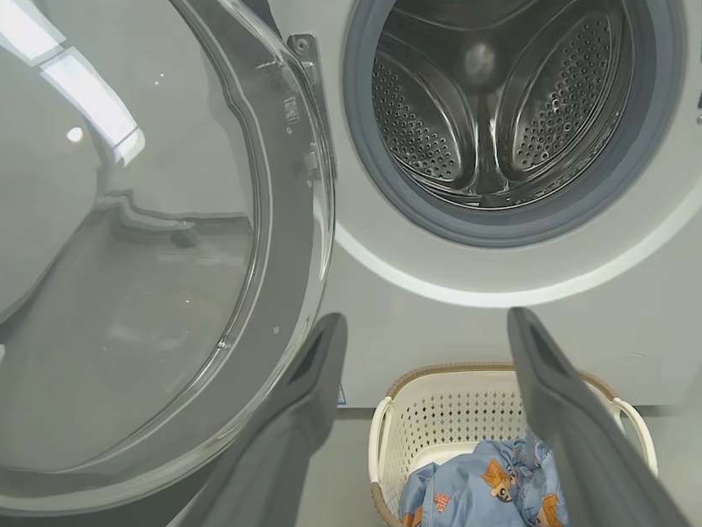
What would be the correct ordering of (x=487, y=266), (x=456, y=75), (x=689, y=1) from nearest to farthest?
(x=689, y=1) → (x=487, y=266) → (x=456, y=75)

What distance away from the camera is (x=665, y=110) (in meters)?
0.358

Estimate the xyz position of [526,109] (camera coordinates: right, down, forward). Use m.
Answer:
(0.292, -0.258, 0.668)

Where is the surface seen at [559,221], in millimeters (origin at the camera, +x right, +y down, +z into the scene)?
(228, -47, 430)

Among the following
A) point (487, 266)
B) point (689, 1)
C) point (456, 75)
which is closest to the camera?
point (689, 1)

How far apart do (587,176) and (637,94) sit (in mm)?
92

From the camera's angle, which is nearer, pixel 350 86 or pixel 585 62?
pixel 350 86

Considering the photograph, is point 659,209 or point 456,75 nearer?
point 659,209

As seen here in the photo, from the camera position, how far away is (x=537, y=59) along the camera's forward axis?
2.048 feet

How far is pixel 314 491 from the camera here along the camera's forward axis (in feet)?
1.671

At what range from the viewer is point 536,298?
18.17 inches

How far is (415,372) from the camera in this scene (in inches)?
19.31

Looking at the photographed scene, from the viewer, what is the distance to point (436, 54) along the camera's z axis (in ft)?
2.114

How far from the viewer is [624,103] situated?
1.317 feet

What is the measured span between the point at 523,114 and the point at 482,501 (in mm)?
584

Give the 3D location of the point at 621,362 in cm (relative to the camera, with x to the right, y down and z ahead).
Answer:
(35.9, 13.3, 50.4)

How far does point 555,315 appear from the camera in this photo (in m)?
0.466

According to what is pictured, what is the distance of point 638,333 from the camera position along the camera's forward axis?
0.475 meters

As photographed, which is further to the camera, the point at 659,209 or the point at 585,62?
the point at 585,62

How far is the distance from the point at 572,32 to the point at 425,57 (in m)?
0.228

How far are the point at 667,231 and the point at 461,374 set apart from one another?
28.2 cm

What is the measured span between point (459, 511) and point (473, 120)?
57.9 cm

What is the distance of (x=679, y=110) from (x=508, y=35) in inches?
12.95
